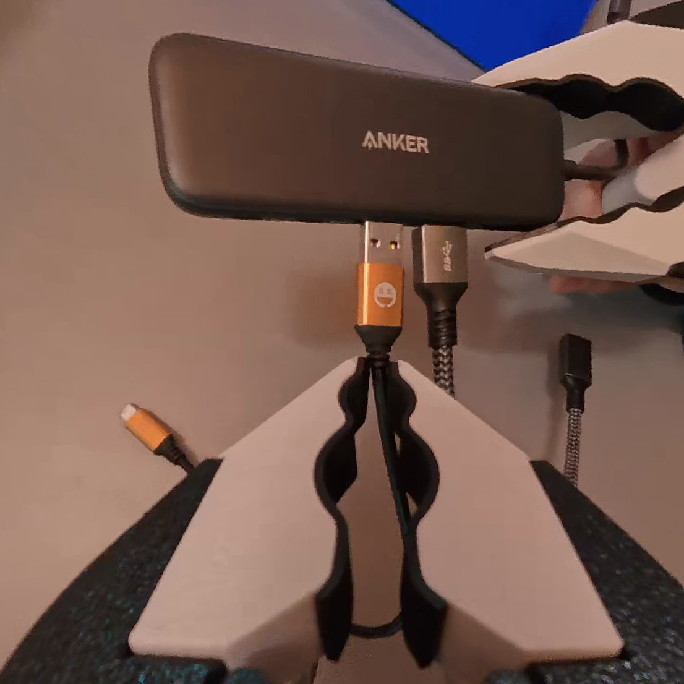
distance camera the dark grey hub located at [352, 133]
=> 5.4 in
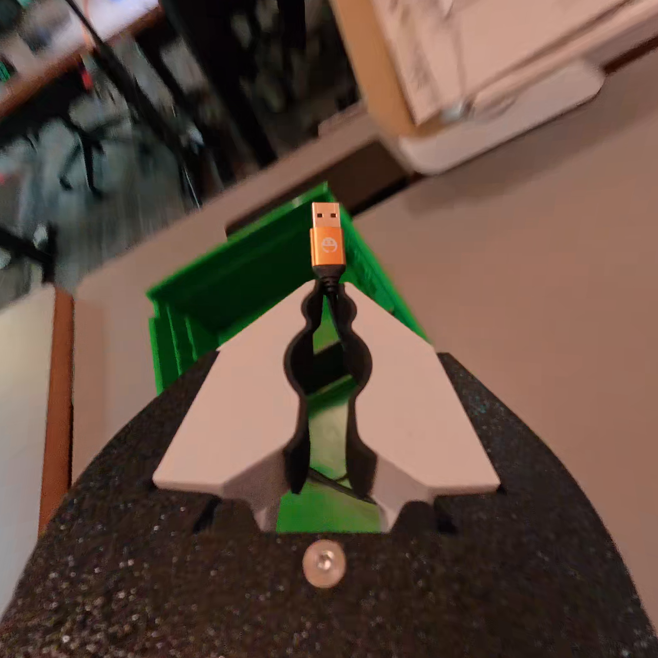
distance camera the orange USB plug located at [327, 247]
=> 5.4 in
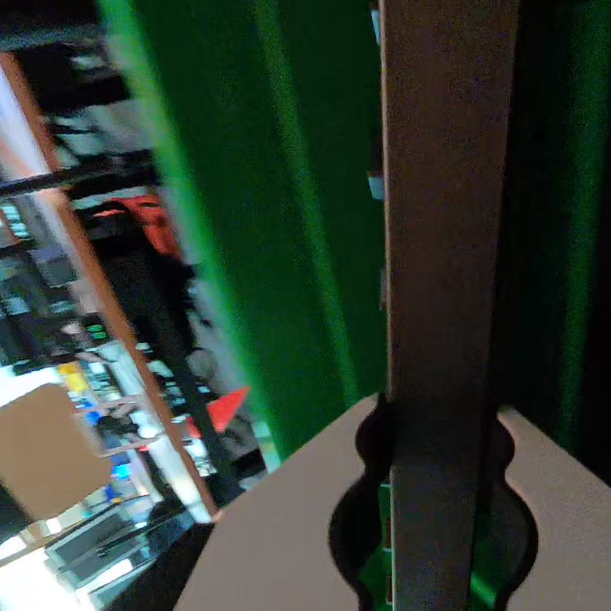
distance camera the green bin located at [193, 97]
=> 5.2 in
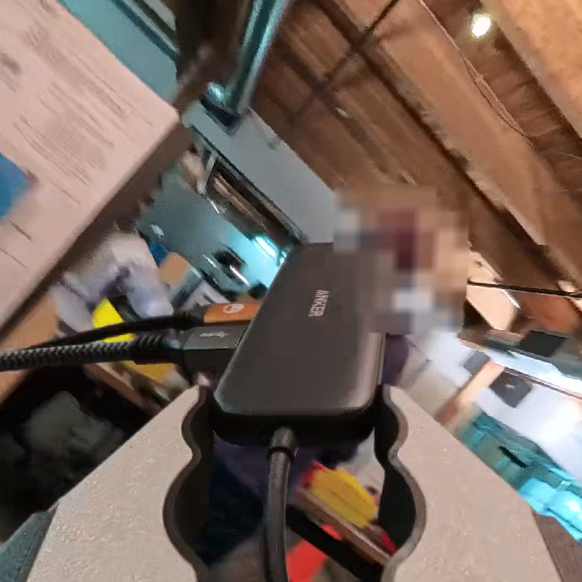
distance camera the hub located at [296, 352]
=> 5.8 in
